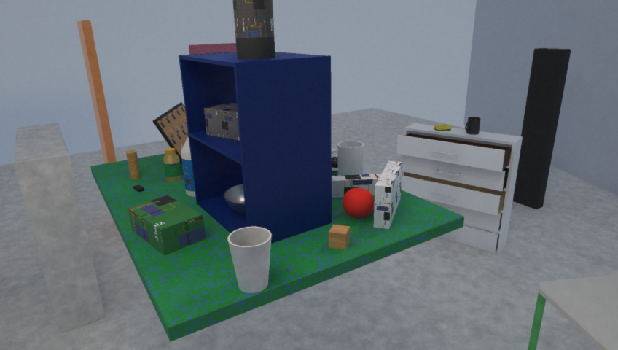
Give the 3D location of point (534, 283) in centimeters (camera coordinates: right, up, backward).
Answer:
(124.0, -59.5, -231.7)

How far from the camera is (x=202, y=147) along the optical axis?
1072 millimetres

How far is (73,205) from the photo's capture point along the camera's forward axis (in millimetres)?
1894

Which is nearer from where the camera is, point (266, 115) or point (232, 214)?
point (266, 115)

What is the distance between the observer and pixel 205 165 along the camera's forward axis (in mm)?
1091

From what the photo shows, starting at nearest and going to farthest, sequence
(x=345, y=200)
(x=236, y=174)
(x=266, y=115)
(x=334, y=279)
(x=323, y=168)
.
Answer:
(x=266, y=115) < (x=323, y=168) < (x=345, y=200) < (x=236, y=174) < (x=334, y=279)

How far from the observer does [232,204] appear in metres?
0.983

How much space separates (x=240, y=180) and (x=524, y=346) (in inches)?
60.63

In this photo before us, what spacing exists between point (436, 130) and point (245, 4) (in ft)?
6.877

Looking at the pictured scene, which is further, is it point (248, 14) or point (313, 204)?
point (313, 204)

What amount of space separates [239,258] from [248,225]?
0.154 m

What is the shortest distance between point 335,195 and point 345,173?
140 millimetres

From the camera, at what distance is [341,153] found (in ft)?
4.063

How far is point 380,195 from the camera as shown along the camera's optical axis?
930 mm

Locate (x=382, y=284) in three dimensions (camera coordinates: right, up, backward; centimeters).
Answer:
(40.6, -60.8, -233.5)

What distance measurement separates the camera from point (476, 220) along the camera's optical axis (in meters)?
2.619

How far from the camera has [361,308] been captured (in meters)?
2.148

